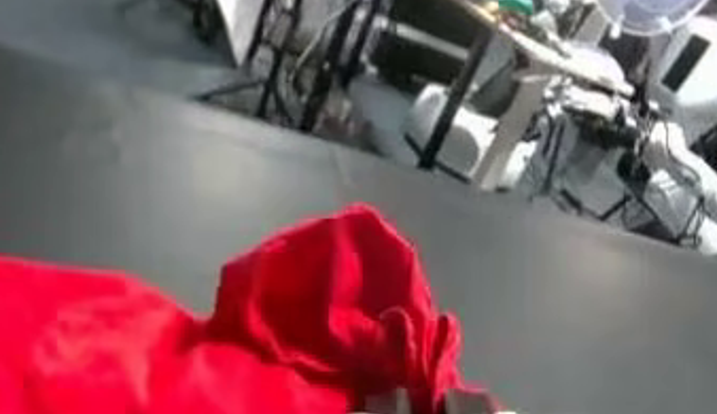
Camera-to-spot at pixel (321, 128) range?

about 2823 millimeters

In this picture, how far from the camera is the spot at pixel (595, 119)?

about 1628 millimeters

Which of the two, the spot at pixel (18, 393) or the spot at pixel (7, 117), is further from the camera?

the spot at pixel (7, 117)

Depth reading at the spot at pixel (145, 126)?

about 505 millimeters

